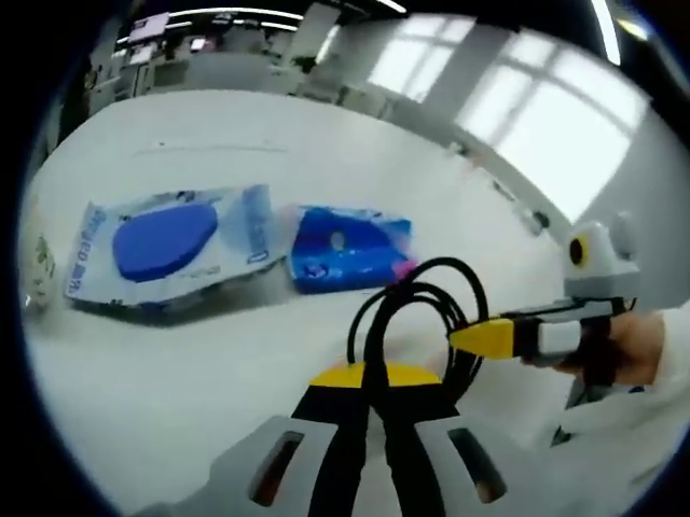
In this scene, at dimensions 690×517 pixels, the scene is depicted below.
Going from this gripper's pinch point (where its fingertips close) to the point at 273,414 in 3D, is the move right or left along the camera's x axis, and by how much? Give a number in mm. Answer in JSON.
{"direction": "left", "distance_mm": 56}

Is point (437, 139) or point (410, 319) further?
point (437, 139)

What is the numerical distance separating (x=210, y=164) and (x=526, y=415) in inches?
20.18

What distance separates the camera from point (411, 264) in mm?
238

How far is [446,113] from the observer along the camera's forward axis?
2.199 m

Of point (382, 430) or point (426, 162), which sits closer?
point (382, 430)

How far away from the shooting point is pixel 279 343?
0.473 ft

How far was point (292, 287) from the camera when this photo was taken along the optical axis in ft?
0.587

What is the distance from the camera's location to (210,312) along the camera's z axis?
13.2 centimetres

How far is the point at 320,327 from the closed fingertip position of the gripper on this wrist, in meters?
0.054

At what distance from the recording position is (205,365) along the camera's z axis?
0.108 metres

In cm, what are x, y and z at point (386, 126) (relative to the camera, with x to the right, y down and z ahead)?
(7.8, -60.1, 86.0)

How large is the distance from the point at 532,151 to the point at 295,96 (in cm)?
282.4

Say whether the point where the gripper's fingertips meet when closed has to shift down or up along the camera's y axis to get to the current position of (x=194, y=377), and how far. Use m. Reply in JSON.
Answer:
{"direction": "down", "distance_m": 0.020}

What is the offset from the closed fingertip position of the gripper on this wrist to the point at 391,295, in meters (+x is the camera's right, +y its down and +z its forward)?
(0.019, -0.029, 0.033)

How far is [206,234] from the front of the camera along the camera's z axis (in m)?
0.145

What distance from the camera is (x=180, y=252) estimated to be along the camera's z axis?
126mm

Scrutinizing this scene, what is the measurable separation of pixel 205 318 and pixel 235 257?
0.049 meters

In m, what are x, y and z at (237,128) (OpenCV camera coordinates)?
(-0.254, -0.266, 0.333)

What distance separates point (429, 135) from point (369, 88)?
1.221 meters

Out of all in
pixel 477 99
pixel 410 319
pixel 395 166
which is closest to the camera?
pixel 410 319

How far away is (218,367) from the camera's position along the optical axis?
0.368 feet

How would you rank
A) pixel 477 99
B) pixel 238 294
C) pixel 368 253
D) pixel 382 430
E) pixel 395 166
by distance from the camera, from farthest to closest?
1. pixel 477 99
2. pixel 395 166
3. pixel 368 253
4. pixel 238 294
5. pixel 382 430

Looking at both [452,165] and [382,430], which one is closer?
[382,430]

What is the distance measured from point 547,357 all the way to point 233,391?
0.682ft

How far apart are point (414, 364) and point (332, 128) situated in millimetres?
579

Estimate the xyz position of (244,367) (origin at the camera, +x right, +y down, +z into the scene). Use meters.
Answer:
(-0.080, 0.066, 0.121)
